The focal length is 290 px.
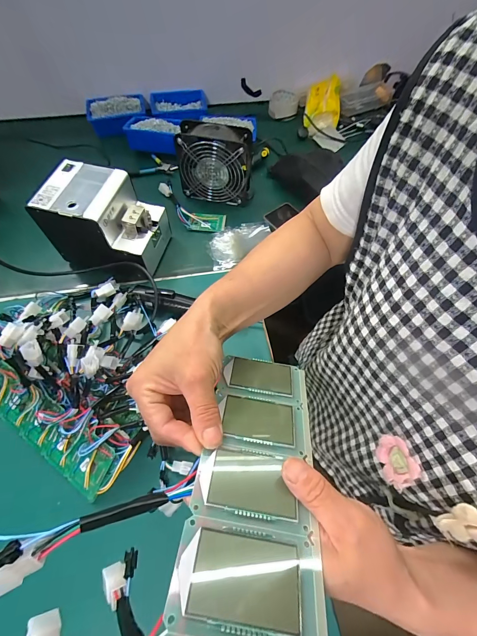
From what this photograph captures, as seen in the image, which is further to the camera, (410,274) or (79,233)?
(79,233)

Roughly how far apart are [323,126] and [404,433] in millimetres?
822

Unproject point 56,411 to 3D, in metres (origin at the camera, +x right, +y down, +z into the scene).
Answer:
(-0.262, 0.135, 0.418)

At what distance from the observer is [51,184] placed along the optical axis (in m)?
0.487

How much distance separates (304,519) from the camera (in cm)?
18.1

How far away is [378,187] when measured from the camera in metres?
0.226

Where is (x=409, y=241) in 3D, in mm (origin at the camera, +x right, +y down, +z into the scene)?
(117, -52, 199)

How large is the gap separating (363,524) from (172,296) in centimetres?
42.0

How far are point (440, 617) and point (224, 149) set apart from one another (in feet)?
2.137

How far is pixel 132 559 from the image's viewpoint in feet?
0.735

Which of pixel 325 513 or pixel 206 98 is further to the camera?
pixel 206 98

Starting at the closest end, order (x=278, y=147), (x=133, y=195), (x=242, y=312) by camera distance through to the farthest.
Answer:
1. (x=242, y=312)
2. (x=133, y=195)
3. (x=278, y=147)

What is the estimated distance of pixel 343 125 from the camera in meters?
0.808

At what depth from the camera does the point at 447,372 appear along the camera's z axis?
0.179m

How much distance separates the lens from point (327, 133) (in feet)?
2.584

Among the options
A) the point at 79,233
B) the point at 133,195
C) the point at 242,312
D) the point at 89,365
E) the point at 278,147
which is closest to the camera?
the point at 242,312

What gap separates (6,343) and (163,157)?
0.575 meters

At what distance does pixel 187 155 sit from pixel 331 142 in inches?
17.25

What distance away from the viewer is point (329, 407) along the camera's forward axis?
1.085ft

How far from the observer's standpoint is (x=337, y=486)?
338mm

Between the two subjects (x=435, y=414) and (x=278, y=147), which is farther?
(x=278, y=147)

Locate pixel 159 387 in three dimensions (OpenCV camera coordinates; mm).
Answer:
(-58, 51, 215)

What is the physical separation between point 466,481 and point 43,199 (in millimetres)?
610
